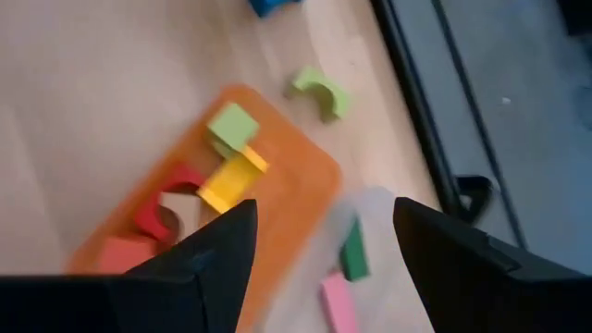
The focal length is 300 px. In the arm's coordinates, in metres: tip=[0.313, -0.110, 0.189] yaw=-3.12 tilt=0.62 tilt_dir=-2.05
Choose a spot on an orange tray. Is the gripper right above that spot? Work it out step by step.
Orange tray: pixel (296, 176)
Spot straight below the gripper: (241, 218)
Error right in the image: about 0.057 m
Error up in the image: about 0.045 m
Image right, in the arm's axes = (cos(yaw), sin(yaw)) = (cos(-3.12), sin(-3.12)) = (-1.000, -0.022)
Image up, in the arm's axes = (-sin(yaw), cos(yaw)) = (0.022, -1.000)
Move = error right * image right + error up * image up = 0.057 * (-1.000, -0.022) + 0.045 * (0.022, -1.000) = (-0.056, -0.046) m
New position = tip + move = (0.313, -0.110) + (-0.056, -0.046) = (0.257, -0.156) m
Distance to move = sqrt((-0.056)^2 + (-0.046)^2) = 0.072 m
Lined up (within 0.02 m)? 0.072 >= 0.02, so no
